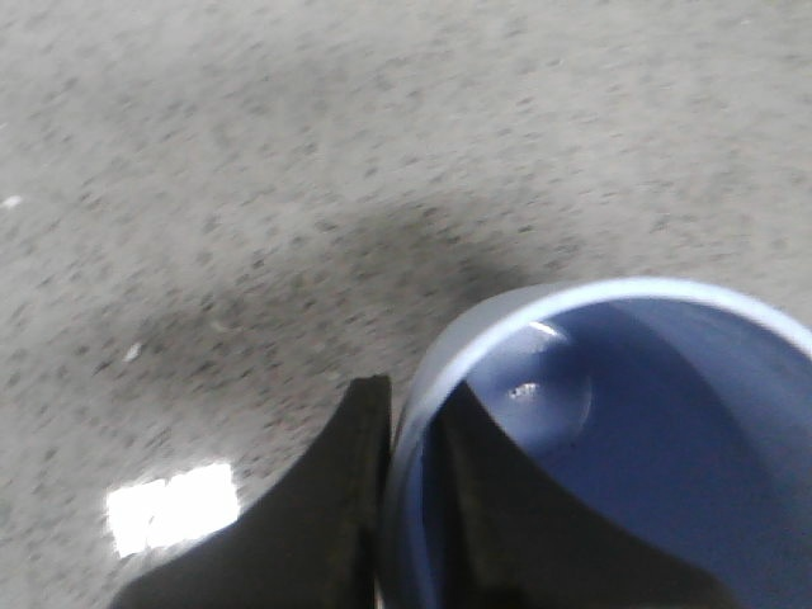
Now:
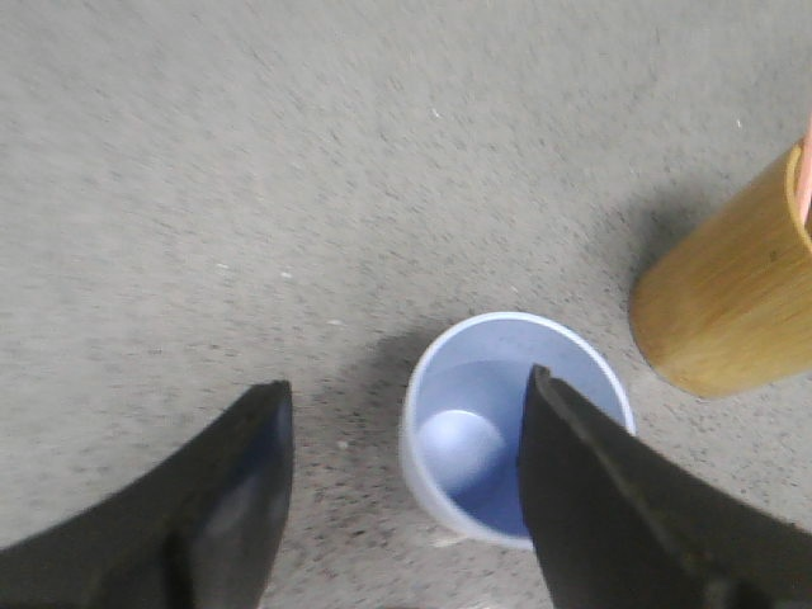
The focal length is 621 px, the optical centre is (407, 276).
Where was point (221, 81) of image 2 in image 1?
out of view
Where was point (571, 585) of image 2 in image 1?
on the gripper
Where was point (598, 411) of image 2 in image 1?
on the gripper
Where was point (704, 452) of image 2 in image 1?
out of view
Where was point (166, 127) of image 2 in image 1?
out of view
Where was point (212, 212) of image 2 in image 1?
out of view
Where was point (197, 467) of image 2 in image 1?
on the gripper
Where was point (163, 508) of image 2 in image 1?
on the gripper
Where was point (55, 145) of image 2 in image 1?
out of view
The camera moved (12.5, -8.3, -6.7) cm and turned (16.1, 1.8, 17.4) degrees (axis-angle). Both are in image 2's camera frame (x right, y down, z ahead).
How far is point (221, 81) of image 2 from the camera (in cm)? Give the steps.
Same point in image 1: out of view, so can't triangulate
Depth ≈ 36.9 cm
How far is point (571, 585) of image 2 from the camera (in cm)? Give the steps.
Same point in image 1: it moves with the camera, so can't triangulate
Depth ≈ 9.4 cm
